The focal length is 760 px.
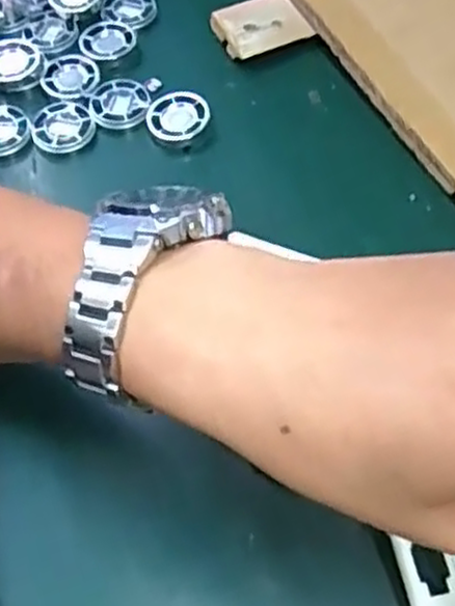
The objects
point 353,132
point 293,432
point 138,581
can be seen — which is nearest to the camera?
point 293,432

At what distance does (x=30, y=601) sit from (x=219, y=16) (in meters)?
0.375

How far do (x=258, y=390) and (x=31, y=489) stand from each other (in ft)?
0.625

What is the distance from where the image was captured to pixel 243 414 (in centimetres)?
21.4

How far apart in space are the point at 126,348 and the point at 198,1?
376 millimetres

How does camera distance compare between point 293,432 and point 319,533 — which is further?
point 319,533

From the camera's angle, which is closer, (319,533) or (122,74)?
(319,533)

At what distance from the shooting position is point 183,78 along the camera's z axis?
1.600 ft

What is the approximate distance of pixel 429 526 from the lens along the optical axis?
0.709 ft

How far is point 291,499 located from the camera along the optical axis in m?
0.363

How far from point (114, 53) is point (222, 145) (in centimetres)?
10.8

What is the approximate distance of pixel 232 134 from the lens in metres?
0.474

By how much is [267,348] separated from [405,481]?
4.8 cm

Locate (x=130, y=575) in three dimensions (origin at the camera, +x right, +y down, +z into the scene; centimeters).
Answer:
(-4.4, 11.8, 34.7)

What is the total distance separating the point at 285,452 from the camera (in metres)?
0.213

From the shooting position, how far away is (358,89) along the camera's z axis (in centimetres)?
49.0

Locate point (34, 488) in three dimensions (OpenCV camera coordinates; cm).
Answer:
(-9.1, 8.6, 36.1)

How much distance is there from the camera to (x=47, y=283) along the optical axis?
0.247 m

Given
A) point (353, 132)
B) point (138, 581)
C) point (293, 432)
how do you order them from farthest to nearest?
point (353, 132) → point (138, 581) → point (293, 432)

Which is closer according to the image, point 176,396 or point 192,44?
point 176,396

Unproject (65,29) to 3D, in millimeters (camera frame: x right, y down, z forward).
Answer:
(-113, -191, 507)

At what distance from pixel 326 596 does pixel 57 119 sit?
30.7 cm

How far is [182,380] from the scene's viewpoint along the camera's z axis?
0.710ft
